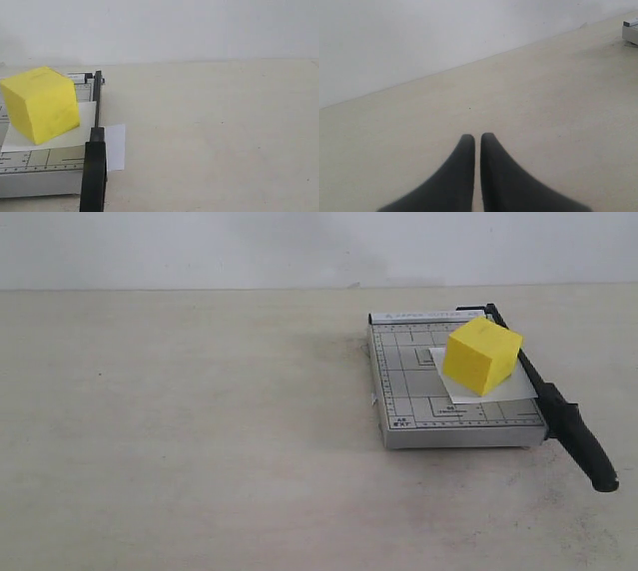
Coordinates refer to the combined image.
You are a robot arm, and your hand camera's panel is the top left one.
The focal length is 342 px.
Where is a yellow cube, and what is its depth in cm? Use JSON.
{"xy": [41, 103], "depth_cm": 36.5}
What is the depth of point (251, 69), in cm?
62.5
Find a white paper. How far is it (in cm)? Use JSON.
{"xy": [114, 147], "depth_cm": 44.4}
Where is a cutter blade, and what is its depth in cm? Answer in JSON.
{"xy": [94, 176], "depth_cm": 28.6}
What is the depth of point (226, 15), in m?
0.608
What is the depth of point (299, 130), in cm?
46.5
